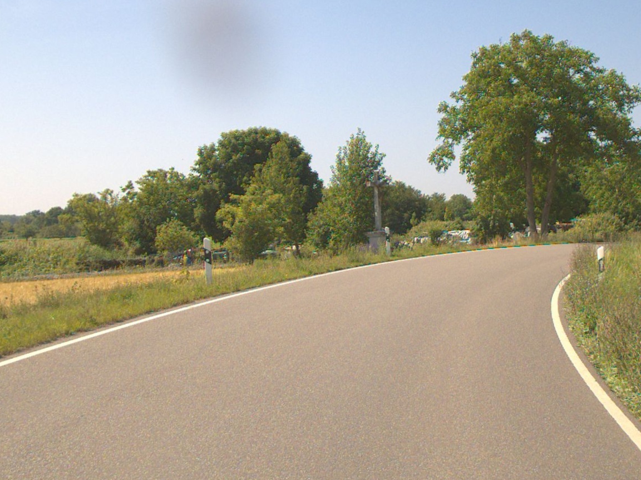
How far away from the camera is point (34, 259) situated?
6513cm

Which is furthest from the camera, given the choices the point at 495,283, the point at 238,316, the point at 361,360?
the point at 495,283

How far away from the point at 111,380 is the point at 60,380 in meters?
0.48

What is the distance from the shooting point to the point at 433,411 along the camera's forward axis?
23.4ft

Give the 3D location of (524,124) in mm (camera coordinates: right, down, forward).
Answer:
(11544, -6210, 49943)

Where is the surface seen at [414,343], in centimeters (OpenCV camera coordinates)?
(114, 121, 1092)

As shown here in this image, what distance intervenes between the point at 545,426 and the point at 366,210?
34.8 m

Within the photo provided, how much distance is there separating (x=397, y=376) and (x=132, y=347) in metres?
3.28

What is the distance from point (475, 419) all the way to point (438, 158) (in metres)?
47.4

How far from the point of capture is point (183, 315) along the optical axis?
1352cm

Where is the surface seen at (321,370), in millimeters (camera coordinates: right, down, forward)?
(12, 1240, 9017)

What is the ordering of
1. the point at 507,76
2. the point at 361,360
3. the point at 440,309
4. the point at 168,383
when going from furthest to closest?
the point at 507,76, the point at 440,309, the point at 361,360, the point at 168,383

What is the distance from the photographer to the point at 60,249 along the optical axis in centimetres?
6744

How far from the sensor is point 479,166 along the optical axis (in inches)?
1967

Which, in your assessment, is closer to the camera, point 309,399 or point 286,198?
point 309,399

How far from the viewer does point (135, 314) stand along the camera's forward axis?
1316 cm

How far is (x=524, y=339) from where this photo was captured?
11.4 metres

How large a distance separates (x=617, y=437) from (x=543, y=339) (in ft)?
16.9

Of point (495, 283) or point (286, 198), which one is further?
point (286, 198)

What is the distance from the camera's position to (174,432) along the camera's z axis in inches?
254

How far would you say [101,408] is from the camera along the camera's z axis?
7.19 m

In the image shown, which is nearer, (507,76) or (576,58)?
(507,76)

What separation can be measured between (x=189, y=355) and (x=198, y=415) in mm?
2857
